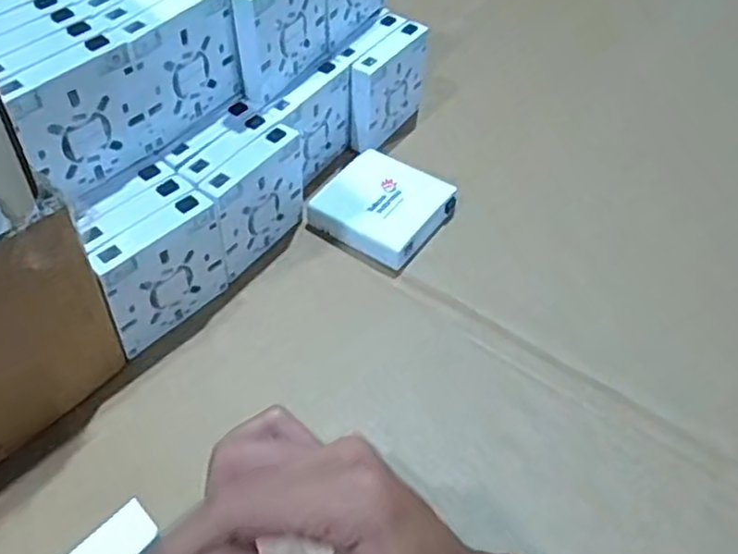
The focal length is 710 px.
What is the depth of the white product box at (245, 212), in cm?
50.8
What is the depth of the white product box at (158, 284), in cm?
46.1
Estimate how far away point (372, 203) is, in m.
0.540
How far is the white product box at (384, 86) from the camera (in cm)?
60.1
